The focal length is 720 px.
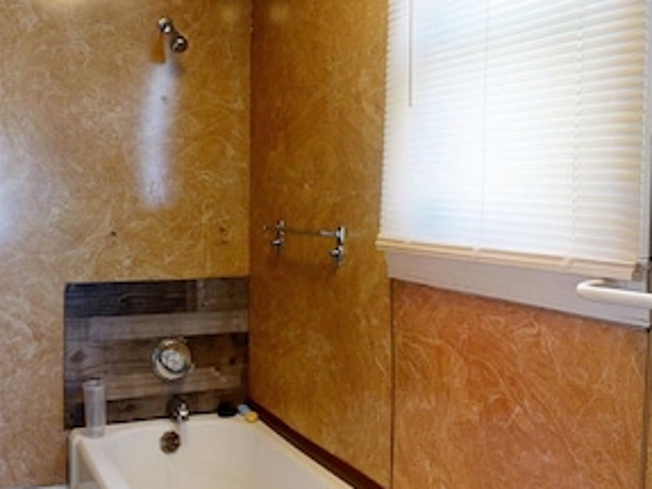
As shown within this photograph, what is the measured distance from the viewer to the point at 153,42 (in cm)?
283

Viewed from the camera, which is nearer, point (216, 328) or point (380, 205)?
point (380, 205)

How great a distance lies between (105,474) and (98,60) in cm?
154

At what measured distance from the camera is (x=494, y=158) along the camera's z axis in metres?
1.65

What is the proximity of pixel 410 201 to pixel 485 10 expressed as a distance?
51cm

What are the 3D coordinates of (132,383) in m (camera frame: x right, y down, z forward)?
(-0.79, 0.56, 2.90)

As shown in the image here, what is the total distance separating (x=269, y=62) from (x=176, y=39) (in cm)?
39

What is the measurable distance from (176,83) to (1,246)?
944 mm

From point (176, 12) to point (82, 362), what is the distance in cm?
146

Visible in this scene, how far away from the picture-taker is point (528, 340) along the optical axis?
5.33 ft

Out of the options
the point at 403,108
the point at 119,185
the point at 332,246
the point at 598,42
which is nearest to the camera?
the point at 598,42

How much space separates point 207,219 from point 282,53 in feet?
2.49

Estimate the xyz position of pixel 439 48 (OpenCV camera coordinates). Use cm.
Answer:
(28, -49, 181)

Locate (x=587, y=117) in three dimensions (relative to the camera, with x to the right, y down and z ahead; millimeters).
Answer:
(487, -243, 1422)

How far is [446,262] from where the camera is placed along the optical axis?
1.82 meters

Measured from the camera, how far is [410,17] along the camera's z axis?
192cm

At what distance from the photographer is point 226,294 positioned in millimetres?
3046

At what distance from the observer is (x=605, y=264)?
1.38 m

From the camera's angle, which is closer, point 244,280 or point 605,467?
point 605,467

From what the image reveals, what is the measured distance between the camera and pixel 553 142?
150 cm

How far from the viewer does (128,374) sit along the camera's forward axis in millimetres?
2887

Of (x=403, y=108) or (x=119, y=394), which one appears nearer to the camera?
(x=403, y=108)

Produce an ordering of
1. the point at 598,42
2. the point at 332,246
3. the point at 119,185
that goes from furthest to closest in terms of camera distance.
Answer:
the point at 119,185
the point at 332,246
the point at 598,42
